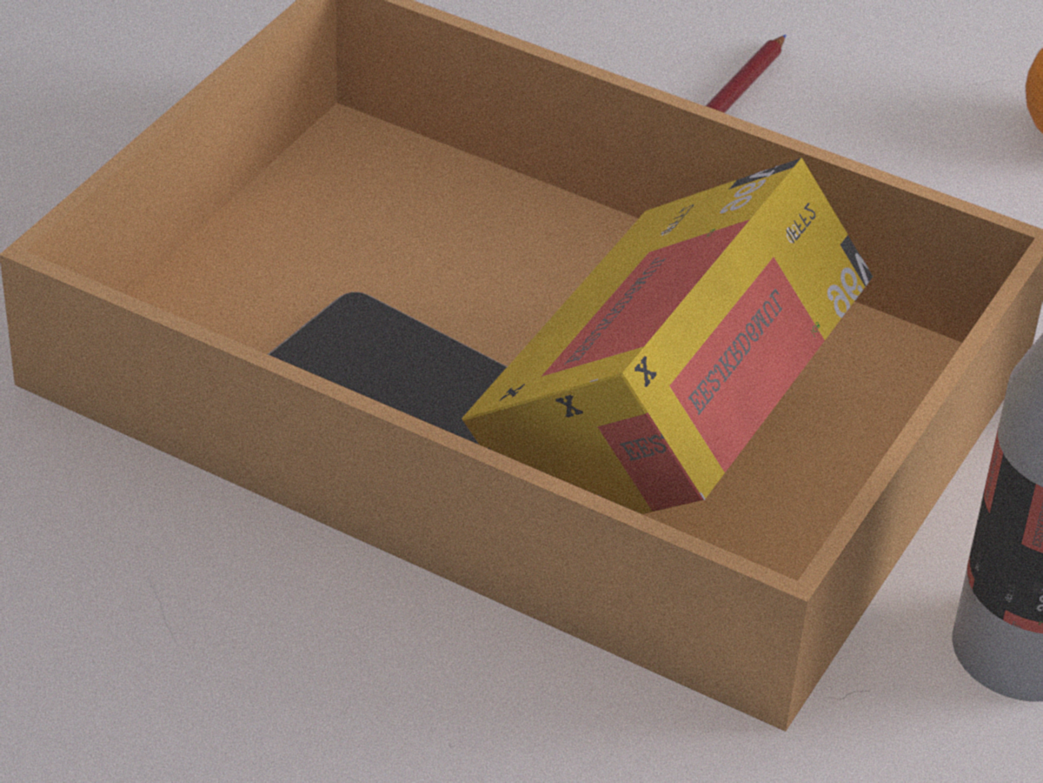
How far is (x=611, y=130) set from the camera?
124.9cm

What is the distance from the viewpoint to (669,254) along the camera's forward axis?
1121mm

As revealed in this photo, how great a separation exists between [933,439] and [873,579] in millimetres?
63

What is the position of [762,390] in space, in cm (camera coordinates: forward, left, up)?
(108.3, -9.9, 0.1)

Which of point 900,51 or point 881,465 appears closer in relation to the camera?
point 881,465

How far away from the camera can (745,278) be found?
1089 millimetres

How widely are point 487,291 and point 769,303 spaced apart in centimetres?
17.8

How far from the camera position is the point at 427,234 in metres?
1.258

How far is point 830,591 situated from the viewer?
3.346 ft

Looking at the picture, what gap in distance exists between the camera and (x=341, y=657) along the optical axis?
1061 mm

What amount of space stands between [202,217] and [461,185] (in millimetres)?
129

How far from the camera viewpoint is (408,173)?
1292mm

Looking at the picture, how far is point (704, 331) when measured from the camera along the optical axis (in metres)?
1.064

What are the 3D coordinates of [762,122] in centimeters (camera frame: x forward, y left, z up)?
(134.1, -12.3, 13.7)

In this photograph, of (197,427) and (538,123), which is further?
(538,123)

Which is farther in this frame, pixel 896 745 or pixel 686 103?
pixel 686 103

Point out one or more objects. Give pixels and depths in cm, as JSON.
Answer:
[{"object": "pen", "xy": [747, 75], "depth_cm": 135.4}]

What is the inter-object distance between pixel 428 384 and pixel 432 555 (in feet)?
0.343
